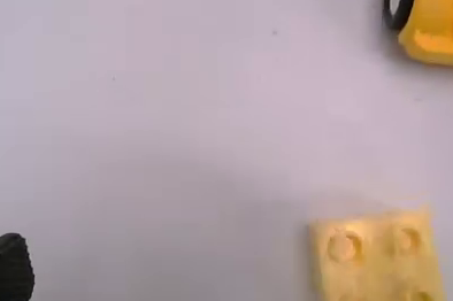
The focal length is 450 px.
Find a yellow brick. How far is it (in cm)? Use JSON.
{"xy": [383, 285], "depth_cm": 11.9}
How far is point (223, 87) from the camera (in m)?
0.156
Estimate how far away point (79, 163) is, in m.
0.149
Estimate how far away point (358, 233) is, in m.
0.123
